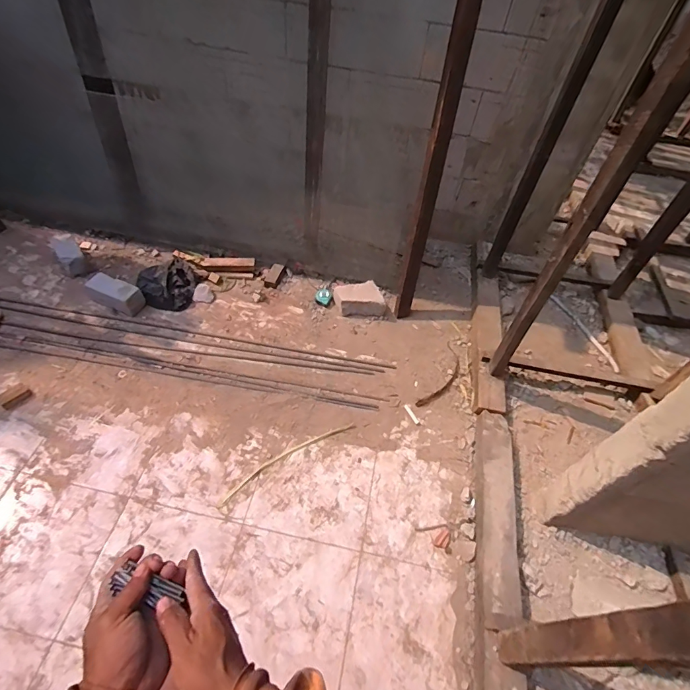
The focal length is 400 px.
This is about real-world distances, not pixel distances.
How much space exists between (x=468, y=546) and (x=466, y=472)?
26.2 cm

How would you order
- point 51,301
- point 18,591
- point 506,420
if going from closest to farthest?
1. point 18,591
2. point 506,420
3. point 51,301

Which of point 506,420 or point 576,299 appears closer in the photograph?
point 506,420

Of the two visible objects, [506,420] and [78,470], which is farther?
[506,420]

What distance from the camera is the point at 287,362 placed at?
1.840 m

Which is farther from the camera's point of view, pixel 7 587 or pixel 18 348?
pixel 18 348

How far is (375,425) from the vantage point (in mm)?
1658

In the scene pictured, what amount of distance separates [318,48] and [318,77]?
102 mm

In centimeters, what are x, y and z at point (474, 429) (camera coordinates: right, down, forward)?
(53.4, 34.6, 165.8)

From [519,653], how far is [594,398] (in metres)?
1.182

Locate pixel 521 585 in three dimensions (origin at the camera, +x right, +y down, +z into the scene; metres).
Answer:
(0.568, 0.774, 1.300)

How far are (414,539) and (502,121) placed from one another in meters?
1.937

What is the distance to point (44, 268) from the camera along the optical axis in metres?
2.210

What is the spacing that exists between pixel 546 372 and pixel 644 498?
2.754 ft

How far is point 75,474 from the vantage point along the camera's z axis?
1486 millimetres

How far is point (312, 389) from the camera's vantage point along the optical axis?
1.748 meters

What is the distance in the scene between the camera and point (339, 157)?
2058 millimetres

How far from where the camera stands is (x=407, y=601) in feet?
4.205

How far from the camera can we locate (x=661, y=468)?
100.1 centimetres

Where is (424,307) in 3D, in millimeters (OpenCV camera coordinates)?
(419, -196, 2122)

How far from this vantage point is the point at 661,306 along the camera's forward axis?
2193 millimetres

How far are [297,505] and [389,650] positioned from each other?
51.1cm

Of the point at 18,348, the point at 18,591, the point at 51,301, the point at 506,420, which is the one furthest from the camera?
the point at 51,301
